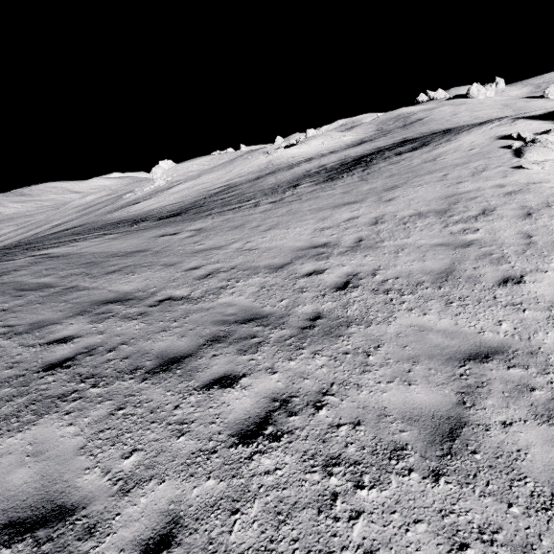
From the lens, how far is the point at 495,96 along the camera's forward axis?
60211mm

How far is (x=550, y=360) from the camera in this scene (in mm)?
4280

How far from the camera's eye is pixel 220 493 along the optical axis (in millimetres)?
3142

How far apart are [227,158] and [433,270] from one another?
5676 centimetres

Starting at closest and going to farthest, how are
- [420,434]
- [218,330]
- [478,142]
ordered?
1. [420,434]
2. [218,330]
3. [478,142]

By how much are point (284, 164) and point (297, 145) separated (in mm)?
7762

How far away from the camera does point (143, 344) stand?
5.96 metres

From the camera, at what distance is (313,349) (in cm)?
514

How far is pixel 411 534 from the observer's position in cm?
264

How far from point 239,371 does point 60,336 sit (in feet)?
14.5

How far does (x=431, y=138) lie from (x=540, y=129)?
681 cm

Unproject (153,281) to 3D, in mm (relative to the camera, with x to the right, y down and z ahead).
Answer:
(-3722, 125, 9374)

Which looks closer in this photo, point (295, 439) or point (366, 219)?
point (295, 439)

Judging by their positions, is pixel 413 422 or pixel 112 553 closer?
pixel 112 553

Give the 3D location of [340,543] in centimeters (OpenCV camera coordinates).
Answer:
(55, 229, 264)

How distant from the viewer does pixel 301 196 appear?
16.7m

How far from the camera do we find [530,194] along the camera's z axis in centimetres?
949

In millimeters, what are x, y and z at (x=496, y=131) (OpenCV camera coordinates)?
(12356, -8191, 16983)

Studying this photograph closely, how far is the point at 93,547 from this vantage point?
9.25 feet

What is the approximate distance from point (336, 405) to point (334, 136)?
4807cm

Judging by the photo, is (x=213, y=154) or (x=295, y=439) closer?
(x=295, y=439)

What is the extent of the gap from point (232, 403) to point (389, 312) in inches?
135

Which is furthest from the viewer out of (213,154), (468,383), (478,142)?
(213,154)
